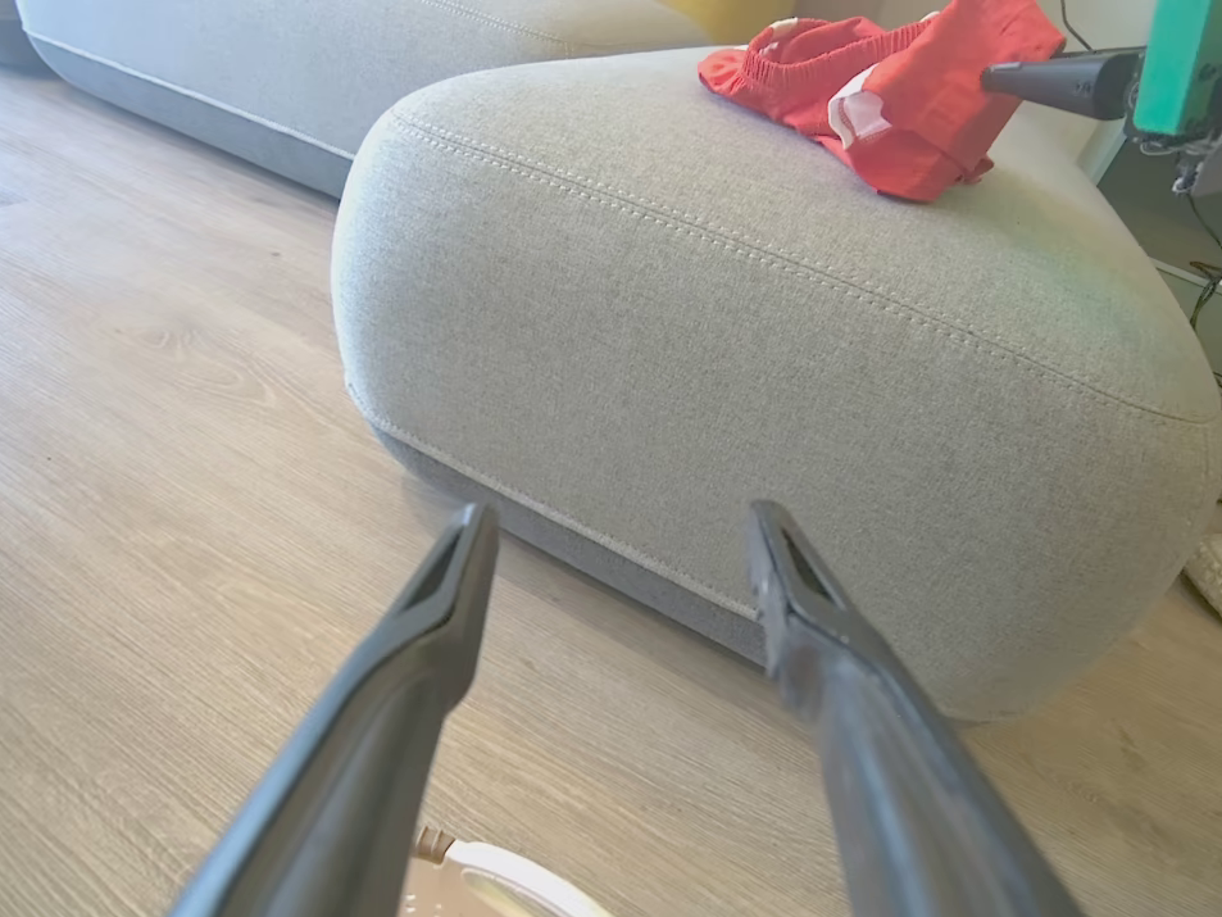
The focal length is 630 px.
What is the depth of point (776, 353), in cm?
33.5
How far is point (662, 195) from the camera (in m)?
0.35
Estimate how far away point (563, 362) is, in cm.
38.6
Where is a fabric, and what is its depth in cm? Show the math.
Location: (661, 354)
Endpoints: (366, 144), (1207, 517)
Apparent size = √((1207 - 366)² + (517 - 144)²) = 920 px
Physical size ≈ 52.4 cm
Depth = focal length · physical size / apparent size = 630 · 52.4 / 920 = 35.9 cm
